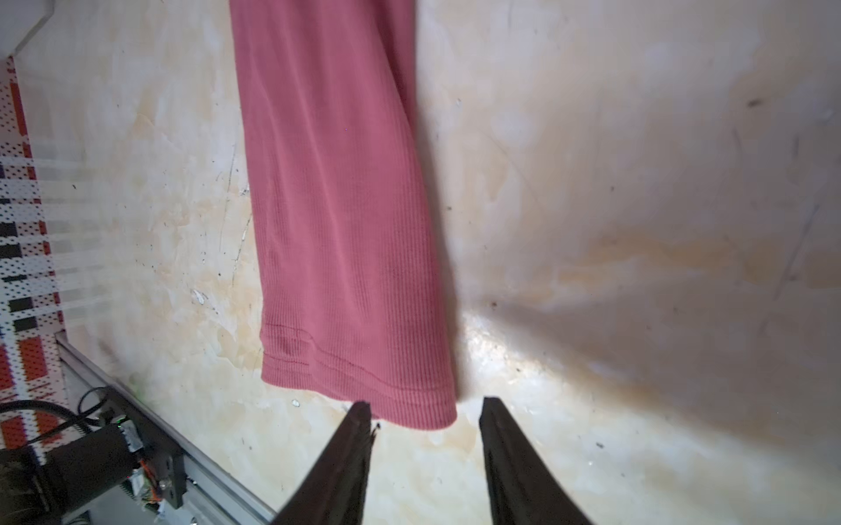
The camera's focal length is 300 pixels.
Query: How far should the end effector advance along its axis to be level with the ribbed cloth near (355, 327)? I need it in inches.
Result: Roughly 2.1 inches
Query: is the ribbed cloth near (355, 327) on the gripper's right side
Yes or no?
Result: No
